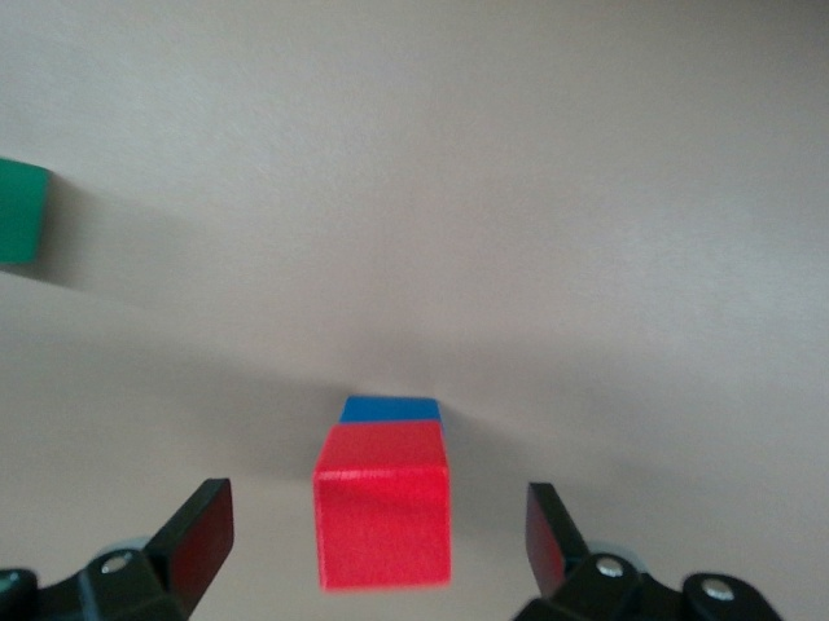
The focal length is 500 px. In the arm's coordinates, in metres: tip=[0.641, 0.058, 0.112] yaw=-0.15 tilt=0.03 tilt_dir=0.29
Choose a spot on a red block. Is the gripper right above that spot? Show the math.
Red block: at (381, 472)
Where the gripper would land: (387, 457)
Error right in the picture ≈ -0.002 m
Error up in the picture ≈ -0.002 m
Picture right, in the arm's axes = (cos(yaw), sin(yaw)) = (cos(-0.15), sin(-0.15)) = (0.989, -0.149)
Picture up, in the arm's axes = (-sin(yaw), cos(yaw)) = (0.149, 0.989)
Move = error right · picture right + error up · picture up = -0.002 · (0.989, -0.149) + (-0.002) · (0.149, 0.989) = (-0.002, -0.002) m
Goal = tip + move = (0.641, 0.058) + (-0.002, -0.002) = (0.639, 0.056) m
Length of the move = √((-0.002)² + (-0.002)²) = 0.003 m
Lined up (within 0.02 m)? 0.003 < 0.02, so yes
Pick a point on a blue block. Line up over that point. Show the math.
Blue block: at (360, 408)
Where the gripper would land: (387, 457)
Error right in the picture ≈ -0.014 m
Error up in the picture ≈ 0.002 m
Picture right, in the arm's axes = (cos(yaw), sin(yaw)) = (cos(-0.15), sin(-0.15)) = (0.989, -0.149)
Picture up, in the arm's axes = (-sin(yaw), cos(yaw)) = (0.149, 0.989)
Move = error right · picture right + error up · picture up = -0.014 · (0.989, -0.149) + 0.002 · (0.149, 0.989) = (-0.014, 0.004) m
Goal = tip + move = (0.641, 0.058) + (-0.014, 0.004) = (0.627, 0.062) m
Length of the move = √((-0.014)² + 0.004²) = 0.015 m
Lined up before moving (within 0.02 m)? 0.015 < 0.02, so yes
